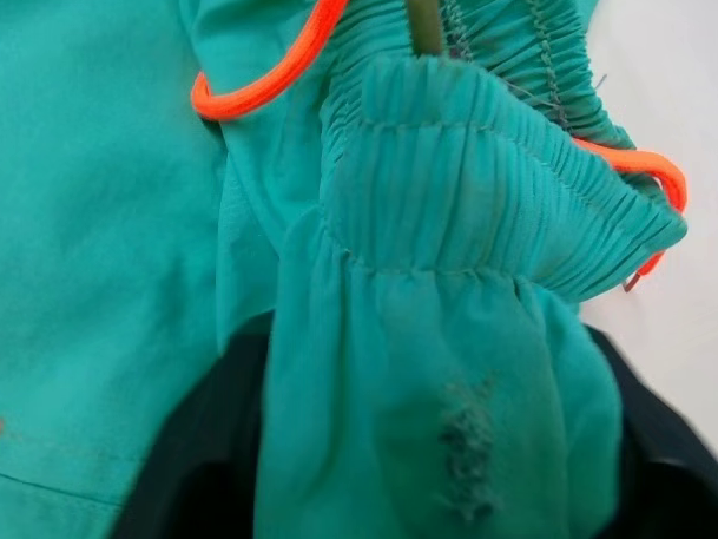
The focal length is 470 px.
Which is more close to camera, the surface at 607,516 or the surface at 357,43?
surface at 607,516
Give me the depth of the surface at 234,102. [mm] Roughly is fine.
95
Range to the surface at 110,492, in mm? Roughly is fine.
78
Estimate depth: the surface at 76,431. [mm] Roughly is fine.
80
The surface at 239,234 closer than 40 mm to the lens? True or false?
false
